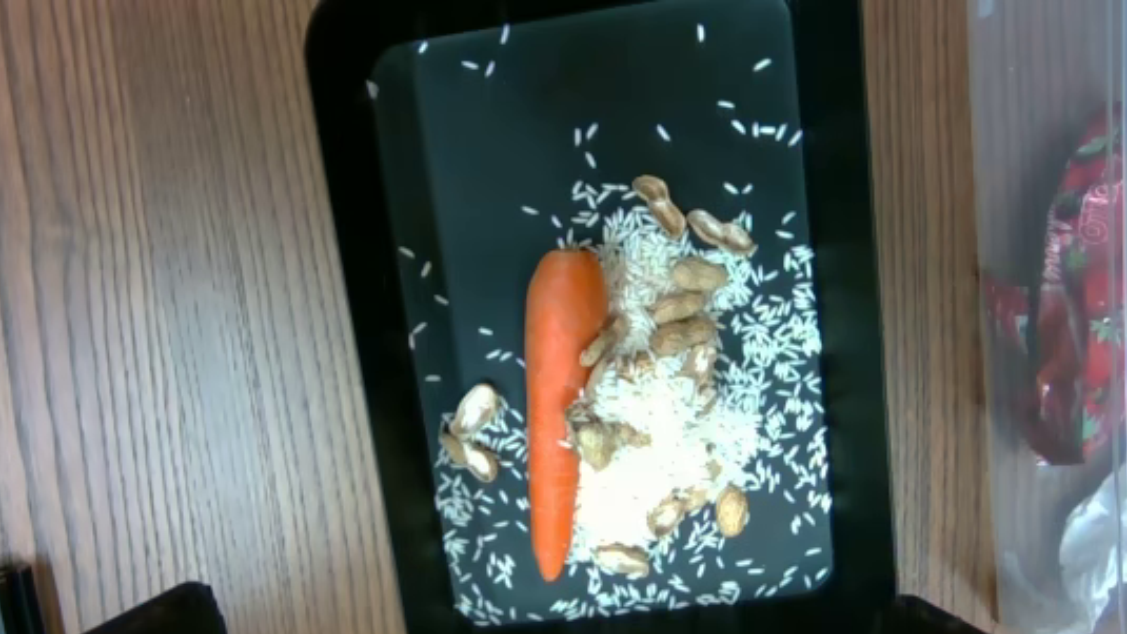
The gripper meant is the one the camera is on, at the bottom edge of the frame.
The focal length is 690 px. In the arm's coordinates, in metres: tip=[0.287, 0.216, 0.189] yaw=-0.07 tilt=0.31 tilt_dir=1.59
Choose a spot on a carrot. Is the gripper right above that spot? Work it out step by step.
Carrot: at (561, 401)
Spot straight below the gripper: (560, 406)
Error right in the picture ≈ 0.000 m
Error up in the picture ≈ 0.002 m
Picture right, in the arm's axes = (cos(yaw), sin(yaw)) = (cos(-0.07), sin(-0.07)) = (0.998, -0.070)
Picture up, in the arm's axes = (-sin(yaw), cos(yaw)) = (0.070, 0.998)
Move = error right · picture right + error up · picture up = 0.000 · (0.998, -0.070) + 0.002 · (0.070, 0.998) = (0.000, 0.002) m
New position = tip + move = (0.287, 0.216) + (0.000, 0.002) = (0.287, 0.218) m
Length of the move = √(0.000² + 0.002²) = 0.002 m
Lined up (within 0.02 m)? 0.002 < 0.02, so yes
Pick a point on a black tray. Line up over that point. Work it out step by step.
Black tray: at (365, 253)
Spot straight below the gripper: (560, 406)
Error right in the picture ≈ -0.079 m
Error up in the picture ≈ 0.058 m
Picture right, in the arm's axes = (cos(yaw), sin(yaw)) = (cos(-0.07), sin(-0.07)) = (0.998, -0.070)
Picture up, in the arm's axes = (-sin(yaw), cos(yaw)) = (0.070, 0.998)
Move = error right · picture right + error up · picture up = -0.079 · (0.998, -0.070) + 0.058 · (0.070, 0.998) = (-0.075, 0.063) m
New position = tip + move = (0.287, 0.216) + (-0.075, 0.063) = (0.212, 0.279) m
Length of the move = √((-0.075)² + 0.063²) = 0.098 m
Lined up already (within 0.02 m)? 0.098 ≥ 0.02, so no
